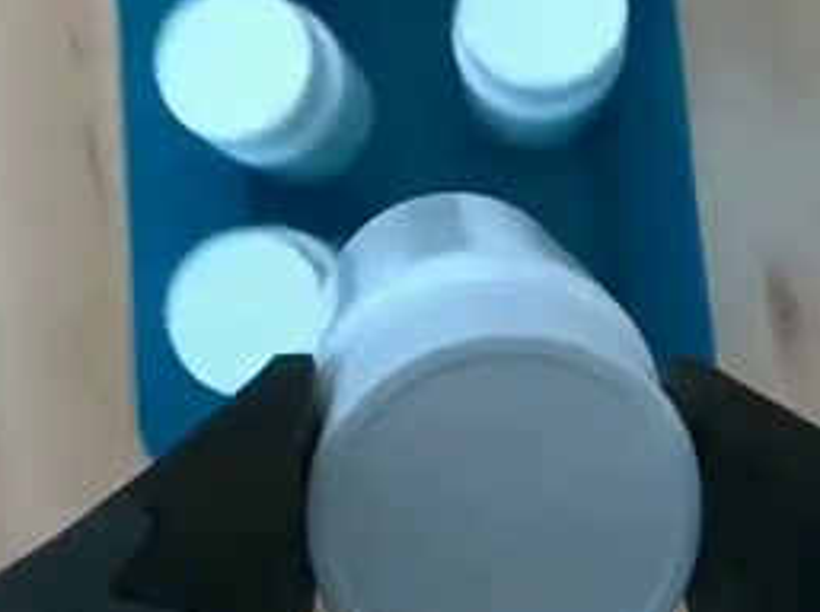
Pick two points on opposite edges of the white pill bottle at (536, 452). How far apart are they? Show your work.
Real size ≈ 3.3 cm
Endpoints: (321, 438), (696, 463)
Apparent size = √((696 - 321)² + (463 - 438)²) = 376 px
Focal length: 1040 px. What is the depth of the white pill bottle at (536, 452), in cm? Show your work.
Distance from the camera = focal length · real size / apparent size = 1040 · 3.3 / 376 = 9.1 cm
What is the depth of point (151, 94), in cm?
24.1
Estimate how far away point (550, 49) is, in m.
0.220
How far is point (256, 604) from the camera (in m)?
0.074
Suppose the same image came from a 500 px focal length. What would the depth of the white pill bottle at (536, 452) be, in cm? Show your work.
Distance from the camera = focal length · real size / apparent size = 500 · 3.3 / 376 = 4.4 cm
